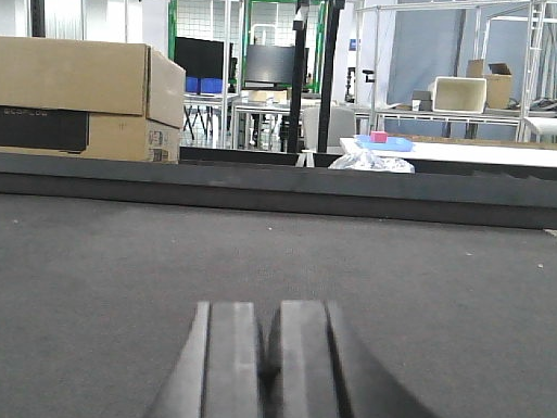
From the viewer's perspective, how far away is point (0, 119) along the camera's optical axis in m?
0.976

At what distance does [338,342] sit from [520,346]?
490 mm

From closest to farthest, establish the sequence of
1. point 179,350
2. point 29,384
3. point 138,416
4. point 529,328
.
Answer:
1. point 138,416
2. point 29,384
3. point 179,350
4. point 529,328

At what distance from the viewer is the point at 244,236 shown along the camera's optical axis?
0.812m

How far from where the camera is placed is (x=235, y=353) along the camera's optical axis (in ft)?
0.314

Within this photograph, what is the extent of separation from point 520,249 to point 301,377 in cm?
81.4

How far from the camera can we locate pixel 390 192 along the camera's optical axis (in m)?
0.933

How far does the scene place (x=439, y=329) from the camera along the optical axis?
0.552 m

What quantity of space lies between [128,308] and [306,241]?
32.0cm

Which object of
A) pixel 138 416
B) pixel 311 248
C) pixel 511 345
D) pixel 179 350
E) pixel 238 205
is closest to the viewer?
pixel 138 416

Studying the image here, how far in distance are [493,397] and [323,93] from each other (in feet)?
5.026

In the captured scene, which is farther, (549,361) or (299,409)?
(549,361)

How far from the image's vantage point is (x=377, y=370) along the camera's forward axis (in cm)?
9.4

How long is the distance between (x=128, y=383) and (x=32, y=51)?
0.744 m

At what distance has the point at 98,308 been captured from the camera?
55.3 centimetres

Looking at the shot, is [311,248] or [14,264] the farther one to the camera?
[311,248]

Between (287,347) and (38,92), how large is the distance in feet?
3.266

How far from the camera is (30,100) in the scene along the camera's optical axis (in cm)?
96.5

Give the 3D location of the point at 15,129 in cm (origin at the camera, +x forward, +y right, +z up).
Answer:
(97.9, -48.2, 14.6)

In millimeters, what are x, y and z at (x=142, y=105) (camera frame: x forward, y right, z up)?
(959, -244, 186)

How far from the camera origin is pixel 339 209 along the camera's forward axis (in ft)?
3.116

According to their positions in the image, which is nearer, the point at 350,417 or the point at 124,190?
the point at 350,417

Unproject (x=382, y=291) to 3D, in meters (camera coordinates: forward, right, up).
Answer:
(0.635, 0.122, -0.096)
